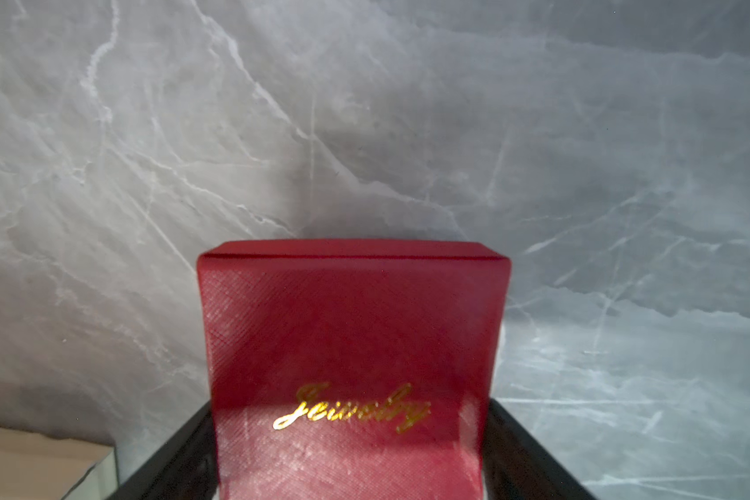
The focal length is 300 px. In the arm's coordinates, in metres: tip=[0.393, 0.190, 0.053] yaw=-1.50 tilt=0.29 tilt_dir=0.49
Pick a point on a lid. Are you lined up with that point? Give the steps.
Lid: at (349, 344)
Going straight down, the gripper lands at: (353, 415)
Offset right in the image ≈ 0.000 m
Offset up in the image ≈ 0.029 m
Image right, in the arm's axes = (cos(yaw), sin(yaw)) = (cos(-1.50), sin(-1.50)) = (0.071, -0.997)
Image up, in the arm's axes = (-sin(yaw), cos(yaw)) = (0.997, 0.071)
Move = offset right * image right + offset up * image up = 0.000 * (0.071, -0.997) + 0.029 * (0.997, 0.071) = (0.029, 0.002) m
New position = tip + move = (0.393, 0.190) + (0.029, 0.002) = (0.422, 0.192) m
Length of the move = sqrt(0.029^2 + 0.002^2) = 0.029 m
Lined up (within 0.02 m)? 0.029 >= 0.02, so no
